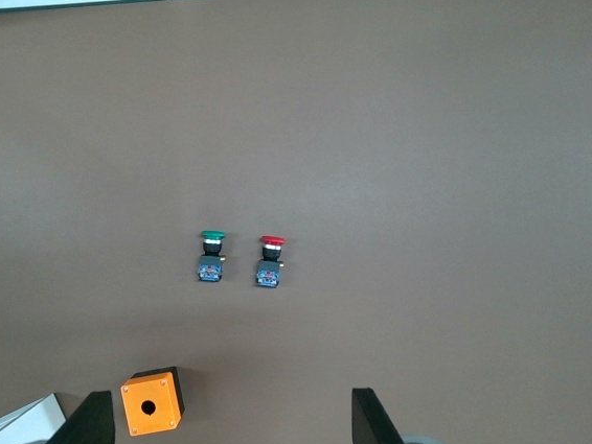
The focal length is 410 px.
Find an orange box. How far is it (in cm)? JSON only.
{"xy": [151, 394], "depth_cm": 60.6}
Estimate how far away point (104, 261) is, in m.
0.666
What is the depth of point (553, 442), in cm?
64.6
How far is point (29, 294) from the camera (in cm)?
67.1
